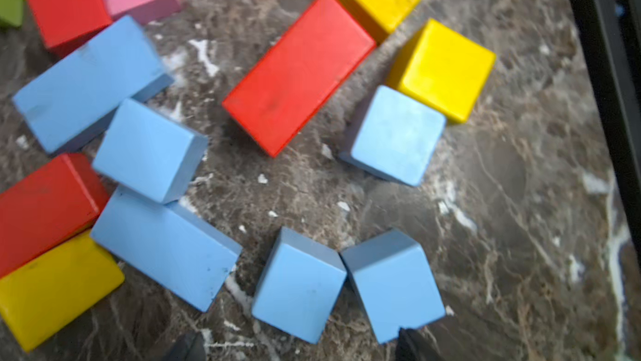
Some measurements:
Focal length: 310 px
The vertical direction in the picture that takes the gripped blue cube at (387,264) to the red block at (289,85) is up.
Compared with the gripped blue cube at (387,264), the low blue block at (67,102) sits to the left in the photo.
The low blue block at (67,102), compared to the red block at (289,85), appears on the left side in the image.
